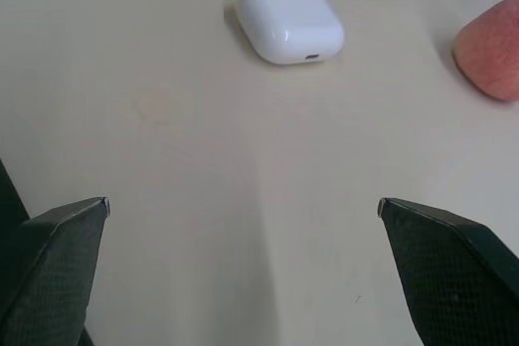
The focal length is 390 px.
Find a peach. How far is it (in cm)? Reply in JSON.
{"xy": [502, 48], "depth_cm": 23.4}
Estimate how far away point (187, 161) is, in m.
0.164
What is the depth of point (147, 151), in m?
0.161
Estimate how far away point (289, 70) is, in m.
0.212
